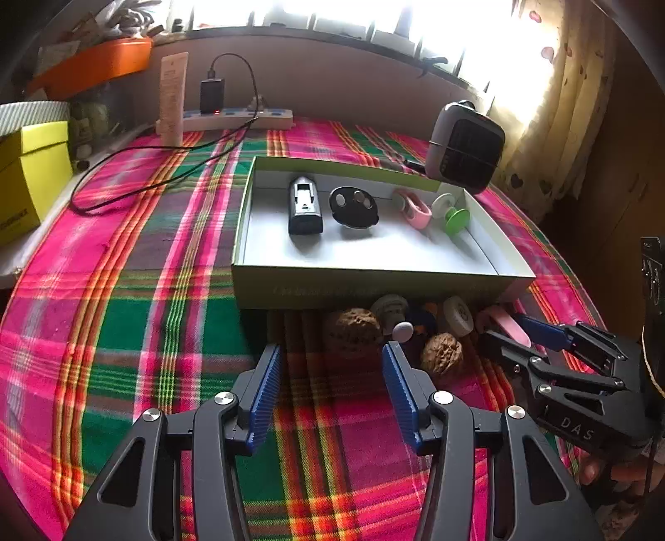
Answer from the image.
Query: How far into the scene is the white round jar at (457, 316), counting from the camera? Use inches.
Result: Maybe 5.6 inches.
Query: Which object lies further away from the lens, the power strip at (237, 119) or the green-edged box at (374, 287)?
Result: The power strip lies farther out.
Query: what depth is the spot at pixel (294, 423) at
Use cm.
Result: It's roughly 10.9 centimetres from the lens.
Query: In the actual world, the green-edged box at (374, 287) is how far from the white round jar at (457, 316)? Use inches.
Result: That's roughly 2.2 inches.
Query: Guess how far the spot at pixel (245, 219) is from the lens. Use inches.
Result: It's roughly 6.9 inches from the lens.
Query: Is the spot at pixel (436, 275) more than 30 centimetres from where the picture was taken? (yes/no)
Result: no
